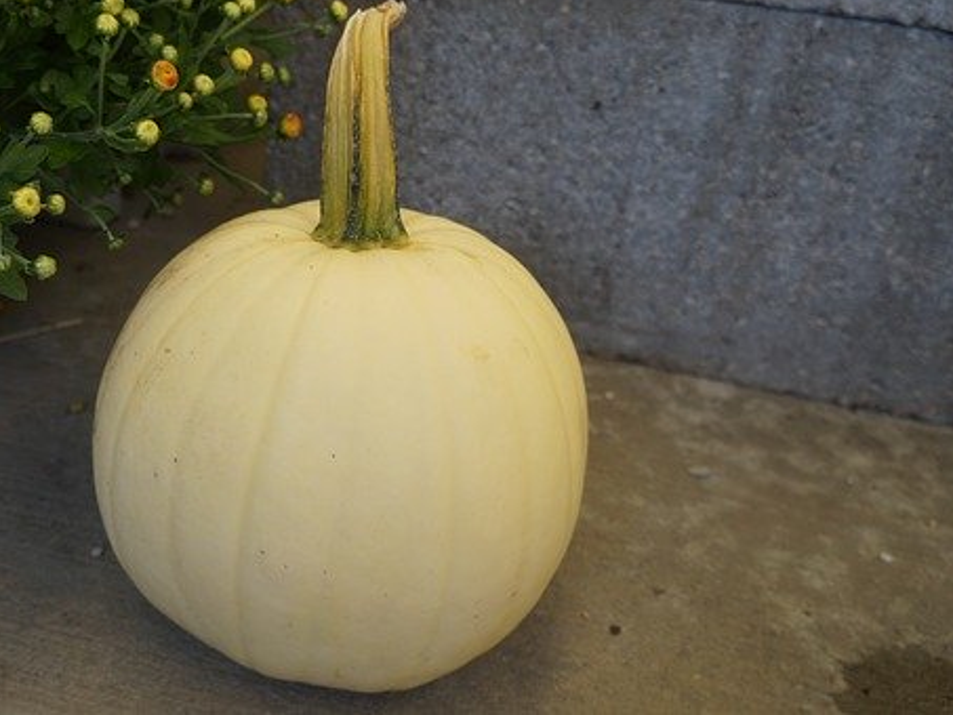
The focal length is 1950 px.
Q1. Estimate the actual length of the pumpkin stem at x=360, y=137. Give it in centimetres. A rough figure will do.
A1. approximately 10cm

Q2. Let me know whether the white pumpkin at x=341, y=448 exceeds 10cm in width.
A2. yes

